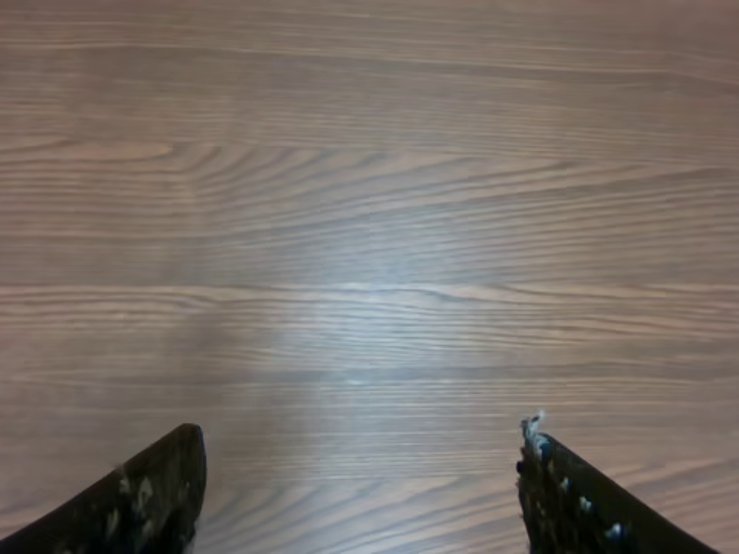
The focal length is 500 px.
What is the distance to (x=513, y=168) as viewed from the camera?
0.472 meters

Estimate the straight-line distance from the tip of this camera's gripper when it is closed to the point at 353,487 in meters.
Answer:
0.342

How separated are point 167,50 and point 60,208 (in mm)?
165

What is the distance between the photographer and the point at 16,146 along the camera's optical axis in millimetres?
408

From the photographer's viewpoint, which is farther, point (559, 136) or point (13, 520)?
point (559, 136)

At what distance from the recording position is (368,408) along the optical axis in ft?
1.374

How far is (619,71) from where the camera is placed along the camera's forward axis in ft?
1.661

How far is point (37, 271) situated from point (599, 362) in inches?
19.13

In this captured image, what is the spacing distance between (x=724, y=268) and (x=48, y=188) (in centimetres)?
62.3

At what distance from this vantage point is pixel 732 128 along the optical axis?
51.7 cm

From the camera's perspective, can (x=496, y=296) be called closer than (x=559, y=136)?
Yes

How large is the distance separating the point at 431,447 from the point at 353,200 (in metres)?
0.223

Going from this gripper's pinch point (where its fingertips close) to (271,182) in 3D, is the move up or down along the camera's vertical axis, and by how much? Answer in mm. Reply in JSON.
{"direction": "up", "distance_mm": 116}

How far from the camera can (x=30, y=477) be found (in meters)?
0.374

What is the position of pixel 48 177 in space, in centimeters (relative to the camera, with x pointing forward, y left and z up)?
(40.8, 26.3, 8.1)

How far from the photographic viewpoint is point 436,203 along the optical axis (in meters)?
0.455

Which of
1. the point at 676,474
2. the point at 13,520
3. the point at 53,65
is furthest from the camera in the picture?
the point at 676,474

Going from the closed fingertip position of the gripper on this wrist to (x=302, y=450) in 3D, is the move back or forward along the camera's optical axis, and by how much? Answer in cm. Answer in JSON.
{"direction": "forward", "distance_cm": 31.1}

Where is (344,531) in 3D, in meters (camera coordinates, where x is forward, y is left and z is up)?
(0.402, 0.021, -0.206)

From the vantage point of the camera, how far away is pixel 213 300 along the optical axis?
413mm

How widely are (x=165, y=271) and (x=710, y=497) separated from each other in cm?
52.5

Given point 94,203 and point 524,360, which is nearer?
point 94,203

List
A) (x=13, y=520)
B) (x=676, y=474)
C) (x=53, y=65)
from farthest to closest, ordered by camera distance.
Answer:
(x=676, y=474) > (x=53, y=65) > (x=13, y=520)

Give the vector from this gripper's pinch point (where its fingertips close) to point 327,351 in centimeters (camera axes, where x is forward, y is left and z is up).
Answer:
(32.5, 3.5, -2.9)

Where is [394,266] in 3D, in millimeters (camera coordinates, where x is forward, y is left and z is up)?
(440, -22, 9)

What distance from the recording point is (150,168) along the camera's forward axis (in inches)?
16.58

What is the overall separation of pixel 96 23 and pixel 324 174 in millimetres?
237
